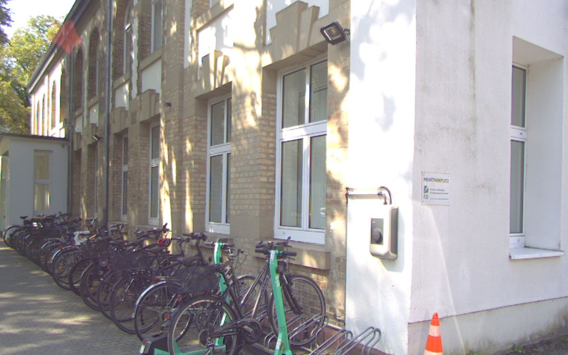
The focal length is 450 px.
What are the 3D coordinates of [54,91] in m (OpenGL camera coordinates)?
(-9.63, 3.48, -18.41)

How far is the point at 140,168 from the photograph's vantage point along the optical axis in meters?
10.2

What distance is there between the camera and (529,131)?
6.03 metres

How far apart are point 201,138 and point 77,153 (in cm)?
998

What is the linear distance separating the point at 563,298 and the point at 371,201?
3.27 metres

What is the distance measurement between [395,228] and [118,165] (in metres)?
9.54

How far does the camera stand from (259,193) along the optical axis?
245 inches

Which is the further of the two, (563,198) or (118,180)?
(118,180)

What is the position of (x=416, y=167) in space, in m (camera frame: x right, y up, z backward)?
(1.16, 0.08, -4.13)

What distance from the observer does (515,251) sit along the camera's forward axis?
585 cm

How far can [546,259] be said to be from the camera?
558cm

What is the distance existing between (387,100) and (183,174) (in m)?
4.65

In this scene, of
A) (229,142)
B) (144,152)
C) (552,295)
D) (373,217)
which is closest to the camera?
(373,217)

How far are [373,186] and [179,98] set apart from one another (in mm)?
4956

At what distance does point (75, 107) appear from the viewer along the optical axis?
15294 mm

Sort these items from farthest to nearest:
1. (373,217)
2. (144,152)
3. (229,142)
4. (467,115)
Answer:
(144,152) > (229,142) > (467,115) > (373,217)

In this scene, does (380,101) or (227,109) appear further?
(227,109)

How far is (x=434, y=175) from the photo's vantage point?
4.28 metres

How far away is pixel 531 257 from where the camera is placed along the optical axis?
539 cm

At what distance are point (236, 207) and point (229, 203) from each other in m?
0.13

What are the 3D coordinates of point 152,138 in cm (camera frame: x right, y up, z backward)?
(-309, 88, -1043)

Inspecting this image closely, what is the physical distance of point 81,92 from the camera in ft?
47.7

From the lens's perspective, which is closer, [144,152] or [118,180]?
[144,152]
